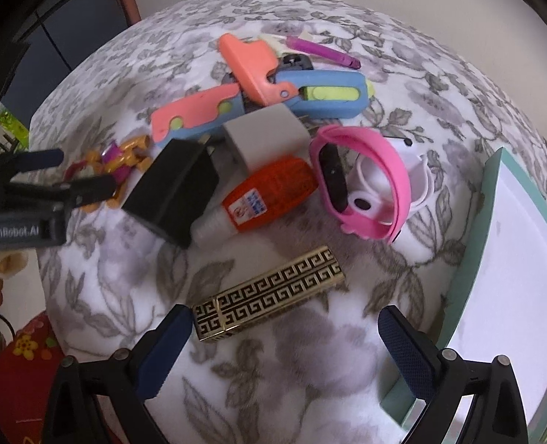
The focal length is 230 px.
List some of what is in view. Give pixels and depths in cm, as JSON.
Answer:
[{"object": "gold patterned lighter", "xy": [269, 293], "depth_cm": 10.6}, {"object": "teal tray", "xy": [475, 275], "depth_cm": 8.3}]

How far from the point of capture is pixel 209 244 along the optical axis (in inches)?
4.82

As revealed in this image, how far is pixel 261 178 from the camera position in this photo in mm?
120

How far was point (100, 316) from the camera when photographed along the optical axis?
4.57 inches

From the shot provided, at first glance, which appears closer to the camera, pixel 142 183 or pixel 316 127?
pixel 142 183

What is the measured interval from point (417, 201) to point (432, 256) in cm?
4.2

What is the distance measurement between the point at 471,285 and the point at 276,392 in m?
0.123

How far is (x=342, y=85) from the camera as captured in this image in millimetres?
139

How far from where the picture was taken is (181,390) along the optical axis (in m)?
0.100

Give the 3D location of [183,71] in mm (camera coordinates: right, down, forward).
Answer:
(-103, -173, 202)

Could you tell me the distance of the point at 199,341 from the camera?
111 millimetres

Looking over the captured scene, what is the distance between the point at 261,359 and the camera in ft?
0.348

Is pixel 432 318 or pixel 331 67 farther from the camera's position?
pixel 331 67

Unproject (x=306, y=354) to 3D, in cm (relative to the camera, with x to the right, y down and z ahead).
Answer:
(1.7, 7.1, 10.6)

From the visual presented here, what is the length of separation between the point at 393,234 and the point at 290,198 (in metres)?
0.058

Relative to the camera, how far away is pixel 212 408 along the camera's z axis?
9.5 centimetres
